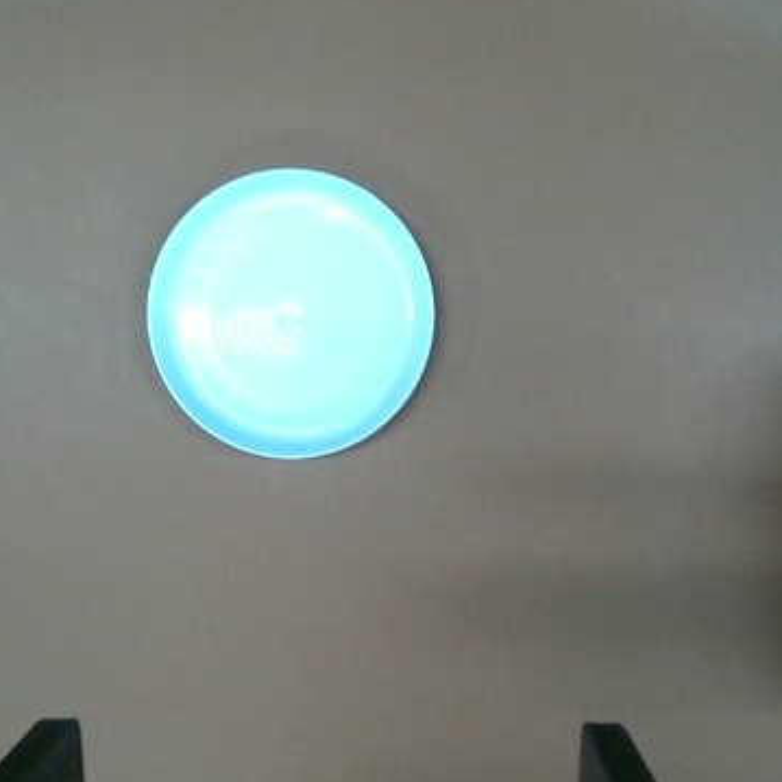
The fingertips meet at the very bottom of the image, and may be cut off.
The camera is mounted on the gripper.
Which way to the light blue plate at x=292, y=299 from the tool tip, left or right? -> Left.
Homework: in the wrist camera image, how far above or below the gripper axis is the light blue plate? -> Up: 127 millimetres.
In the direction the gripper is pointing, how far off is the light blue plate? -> 400 millimetres.
